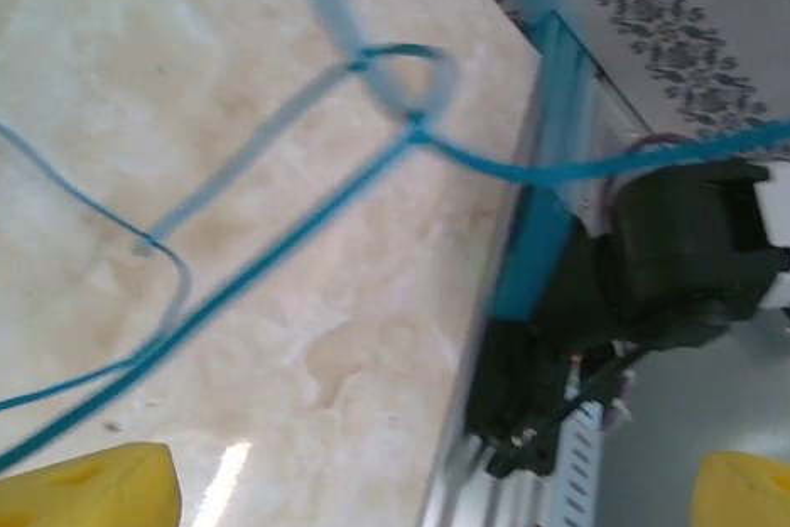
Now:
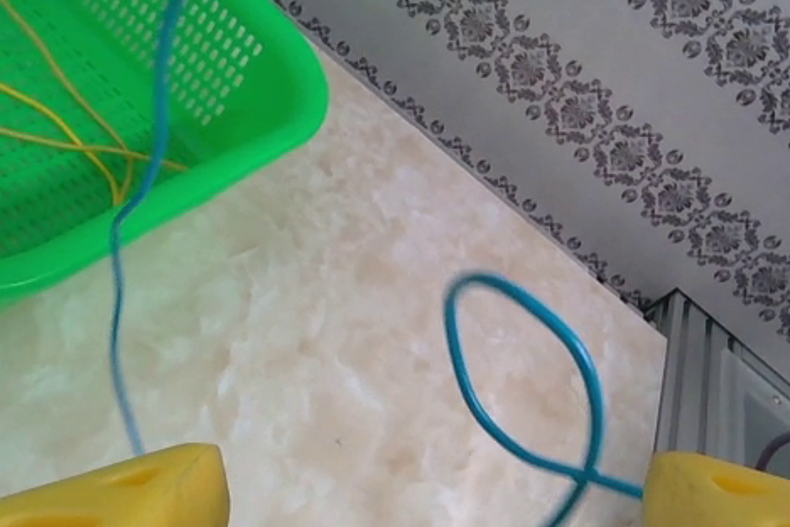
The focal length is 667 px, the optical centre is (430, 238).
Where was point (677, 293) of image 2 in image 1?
[554, 16]
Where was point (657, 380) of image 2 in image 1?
[525, 92]
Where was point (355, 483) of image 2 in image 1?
[181, 118]
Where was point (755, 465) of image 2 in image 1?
[606, 186]
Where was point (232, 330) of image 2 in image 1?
out of view
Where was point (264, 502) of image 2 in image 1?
[57, 115]
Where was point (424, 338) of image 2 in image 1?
out of view
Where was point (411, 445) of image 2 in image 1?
[252, 92]
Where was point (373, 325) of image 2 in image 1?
out of view
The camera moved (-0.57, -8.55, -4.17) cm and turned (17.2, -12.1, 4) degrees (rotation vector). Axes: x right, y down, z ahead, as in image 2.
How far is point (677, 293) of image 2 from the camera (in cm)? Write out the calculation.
Match in image 1: (554, 16)
Lens distortion: small
Without the rotation = (554, 16) rotated by (-17.2, 12.1, -4) degrees = (688, 205)
Disparity in y = 205 - 293 = -88 px
Pixels from centre = 205 - 238 = -33 px
Depth = (focal length × move down - pixels from centre × move ahead) / disparity = (667 × (-8.55) - (-33) × (-4.17)) / (-88) = (-5702.85 - 137.61) / (-88) = -5840.46 / (-88) = 66.4 cm
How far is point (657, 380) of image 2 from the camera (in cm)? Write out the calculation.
Match in image 1: (525, 92)
Lens distortion: small
Without the rotation = (525, 92) rotated by (-17.2, 12.1, -4) degrees = (669, 281)
Disparity in y = 281 - 380 = -99 px
Pixels from centre = 281 - 238 = 43 px
Depth = (focal length × move down - pixels from centre × move ahead) / disparity = (667 × (-8.55) - 43 × (-4.17)) / (-99) = (-5702.85 - (-179.31)) / (-99) = -5523.54 / (-99) = 55.8 cm
